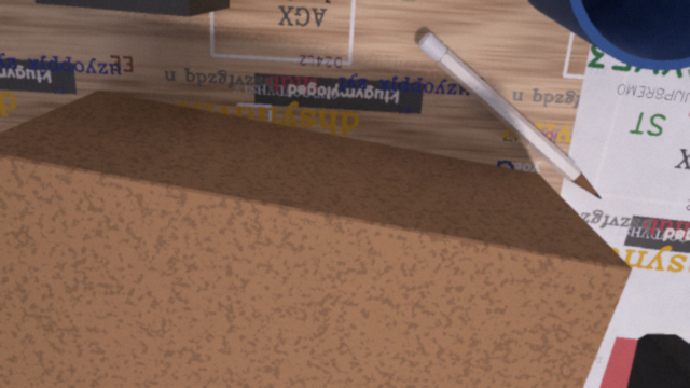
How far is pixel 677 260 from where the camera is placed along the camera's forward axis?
296mm

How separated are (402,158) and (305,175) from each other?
0.202 feet

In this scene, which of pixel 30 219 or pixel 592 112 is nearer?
pixel 30 219

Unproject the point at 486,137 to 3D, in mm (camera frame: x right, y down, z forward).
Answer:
(67, -27, 273)

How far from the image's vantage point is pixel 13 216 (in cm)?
18.1

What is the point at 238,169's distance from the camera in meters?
0.202

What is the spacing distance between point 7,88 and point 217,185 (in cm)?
15.0

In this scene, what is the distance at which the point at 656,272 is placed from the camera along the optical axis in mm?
299

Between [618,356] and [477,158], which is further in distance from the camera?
[618,356]

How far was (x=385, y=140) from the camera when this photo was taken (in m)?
0.274

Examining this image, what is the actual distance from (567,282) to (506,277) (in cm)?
2.0

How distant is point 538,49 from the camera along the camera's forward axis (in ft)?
0.849

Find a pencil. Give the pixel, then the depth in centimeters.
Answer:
(504, 111), 26.1 centimeters

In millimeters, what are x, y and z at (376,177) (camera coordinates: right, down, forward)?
(12, -7, 224)

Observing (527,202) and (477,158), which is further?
(477,158)

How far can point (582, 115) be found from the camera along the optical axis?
0.270 m

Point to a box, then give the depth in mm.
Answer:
(283, 260), 185 mm

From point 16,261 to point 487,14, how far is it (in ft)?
0.685

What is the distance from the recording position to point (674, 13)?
20.2 centimetres
